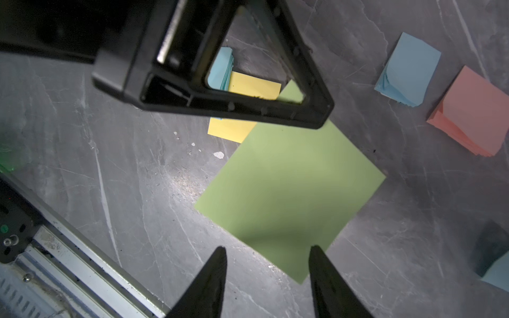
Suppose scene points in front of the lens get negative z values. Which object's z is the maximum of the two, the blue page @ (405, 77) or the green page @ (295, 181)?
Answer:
the green page
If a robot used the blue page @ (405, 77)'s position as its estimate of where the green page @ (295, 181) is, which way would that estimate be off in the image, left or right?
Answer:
right
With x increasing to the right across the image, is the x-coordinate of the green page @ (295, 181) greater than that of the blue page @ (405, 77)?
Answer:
no
